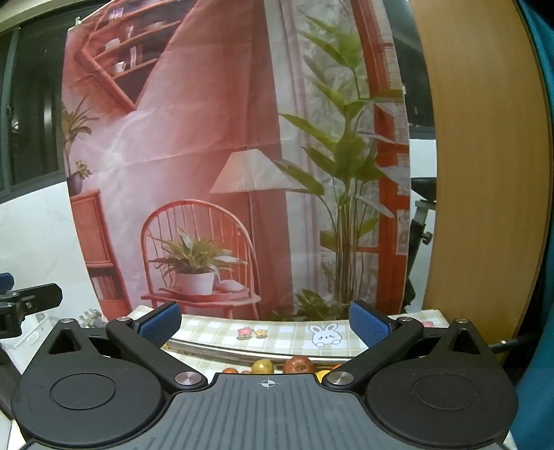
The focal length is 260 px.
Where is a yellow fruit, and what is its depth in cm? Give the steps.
Location: (262, 366)
Endpoints: (251, 366), (273, 366)
Size in pixels = 273 - 251 = 22 px
Physical size ≈ 4.2 cm
Depth = focal length × physical size / size in pixels = 260 × 4.2 / 22 = 49.6 cm
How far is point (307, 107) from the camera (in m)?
0.668
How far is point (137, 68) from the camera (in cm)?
65.1
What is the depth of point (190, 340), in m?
0.624
